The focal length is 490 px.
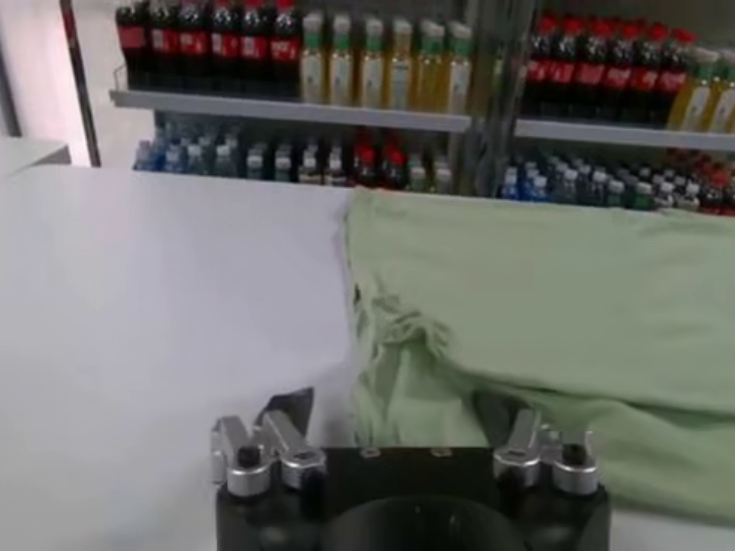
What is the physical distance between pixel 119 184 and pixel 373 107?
0.85 metres

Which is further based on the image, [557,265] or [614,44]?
[614,44]

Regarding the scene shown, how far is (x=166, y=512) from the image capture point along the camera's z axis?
0.19 meters

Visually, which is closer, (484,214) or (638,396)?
(638,396)

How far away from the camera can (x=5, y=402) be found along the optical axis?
225 millimetres

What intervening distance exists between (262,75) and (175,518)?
3.764 ft

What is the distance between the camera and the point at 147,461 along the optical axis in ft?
0.67

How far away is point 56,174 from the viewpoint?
1.528ft

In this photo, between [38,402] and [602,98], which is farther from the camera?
[602,98]

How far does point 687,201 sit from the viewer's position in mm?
1312

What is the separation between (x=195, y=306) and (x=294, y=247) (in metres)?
0.10

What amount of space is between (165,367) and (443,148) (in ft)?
4.21

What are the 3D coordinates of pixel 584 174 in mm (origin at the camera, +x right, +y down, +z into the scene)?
(588, -274, 1327)

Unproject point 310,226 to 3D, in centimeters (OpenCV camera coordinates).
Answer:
(-4.8, -4.1, 41.9)

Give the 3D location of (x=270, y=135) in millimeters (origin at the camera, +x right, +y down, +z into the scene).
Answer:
(-275, -395, 1394)

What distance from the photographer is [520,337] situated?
1.023 feet

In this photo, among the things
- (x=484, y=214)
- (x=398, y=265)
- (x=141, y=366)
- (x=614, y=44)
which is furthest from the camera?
(x=614, y=44)

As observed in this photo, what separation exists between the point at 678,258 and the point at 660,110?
1037 millimetres

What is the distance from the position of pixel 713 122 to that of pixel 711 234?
100.8 centimetres

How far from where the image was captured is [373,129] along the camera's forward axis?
1404mm

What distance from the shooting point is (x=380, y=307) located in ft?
1.02

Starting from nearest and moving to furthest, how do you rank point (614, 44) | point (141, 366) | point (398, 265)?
point (141, 366) → point (398, 265) → point (614, 44)

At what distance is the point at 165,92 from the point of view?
1128 millimetres
